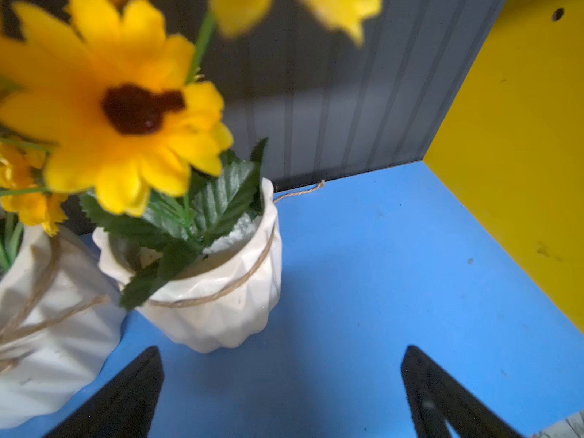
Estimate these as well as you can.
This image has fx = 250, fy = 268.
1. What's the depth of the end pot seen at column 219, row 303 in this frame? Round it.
The end pot seen at column 219, row 303 has a depth from the camera of 10 centimetres.
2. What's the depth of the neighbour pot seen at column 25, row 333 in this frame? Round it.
The neighbour pot seen at column 25, row 333 has a depth from the camera of 9 centimetres.
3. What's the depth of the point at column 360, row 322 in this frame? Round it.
The point at column 360, row 322 has a depth from the camera of 16 centimetres.
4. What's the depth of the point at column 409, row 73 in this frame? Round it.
The point at column 409, row 73 has a depth from the camera of 21 centimetres.
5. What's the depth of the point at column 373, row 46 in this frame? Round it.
The point at column 373, row 46 has a depth from the camera of 19 centimetres.
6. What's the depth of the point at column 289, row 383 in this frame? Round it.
The point at column 289, row 383 has a depth from the camera of 14 centimetres.
